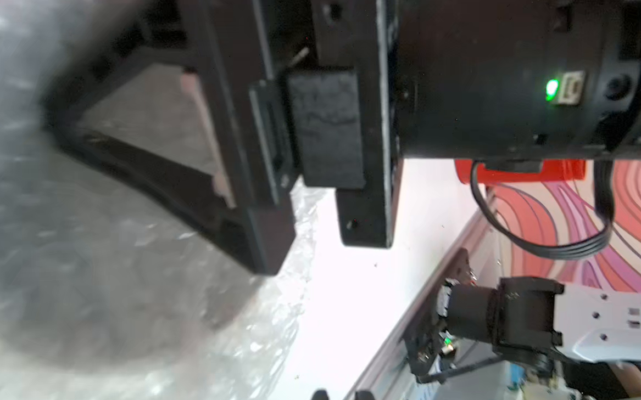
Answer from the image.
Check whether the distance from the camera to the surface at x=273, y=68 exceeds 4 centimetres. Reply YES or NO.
YES
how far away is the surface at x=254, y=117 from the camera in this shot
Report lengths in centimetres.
7.4 centimetres
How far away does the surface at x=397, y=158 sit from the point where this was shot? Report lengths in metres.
0.103 metres
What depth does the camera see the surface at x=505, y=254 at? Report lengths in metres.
0.695 metres
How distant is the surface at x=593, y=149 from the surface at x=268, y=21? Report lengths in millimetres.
91 millimetres
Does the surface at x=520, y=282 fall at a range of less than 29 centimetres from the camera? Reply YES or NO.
NO
